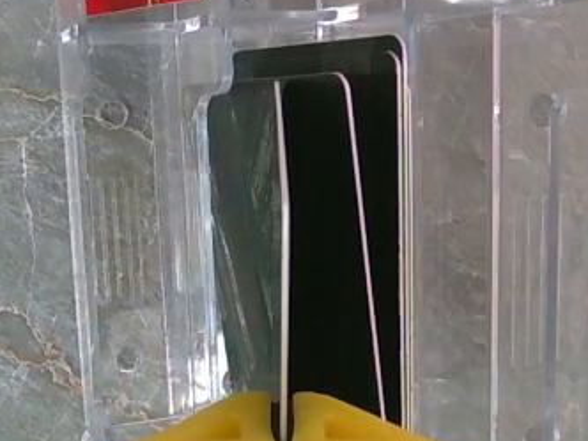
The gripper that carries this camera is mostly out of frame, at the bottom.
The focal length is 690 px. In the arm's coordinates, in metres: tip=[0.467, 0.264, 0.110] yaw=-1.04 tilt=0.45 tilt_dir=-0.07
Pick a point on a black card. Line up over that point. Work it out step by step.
Black card: pixel (335, 227)
Going straight down, the gripper lands at: (200, 276)
Gap right in the picture ≈ 0.009 m
Gap up in the picture ≈ 0.025 m
Picture right, in the arm's axes = (cos(yaw), sin(yaw)) = (cos(-1.04), sin(-1.04)) = (0.506, -0.862)
Picture up, in the arm's axes = (-sin(yaw), cos(yaw)) = (0.862, 0.506)
Move = gap right × picture right + gap up × picture up = 0.009 × (0.506, -0.862) + 0.025 × (0.862, 0.506) = (0.026, 0.005) m
New position = tip + move = (0.467, 0.264) + (0.026, 0.005) = (0.493, 0.269) m
Distance to move = √(0.026² + 0.005²) = 0.026 m
Lined up already (within 0.02 m)? 0.026 ≥ 0.02, so no
